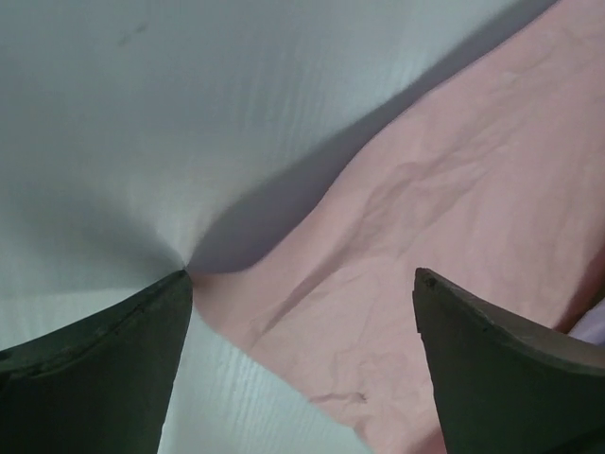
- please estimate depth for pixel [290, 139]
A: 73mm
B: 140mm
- B: 140mm
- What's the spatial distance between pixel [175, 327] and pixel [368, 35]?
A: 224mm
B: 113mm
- B: 113mm
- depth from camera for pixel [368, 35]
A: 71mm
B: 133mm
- B: 133mm
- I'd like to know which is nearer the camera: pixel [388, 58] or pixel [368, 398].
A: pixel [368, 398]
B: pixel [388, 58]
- B: pixel [388, 58]
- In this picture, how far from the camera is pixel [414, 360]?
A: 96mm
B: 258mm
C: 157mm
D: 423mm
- B: 258mm
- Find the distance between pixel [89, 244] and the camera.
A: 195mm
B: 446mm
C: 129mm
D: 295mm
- C: 129mm
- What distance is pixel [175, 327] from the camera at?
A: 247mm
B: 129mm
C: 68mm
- B: 129mm
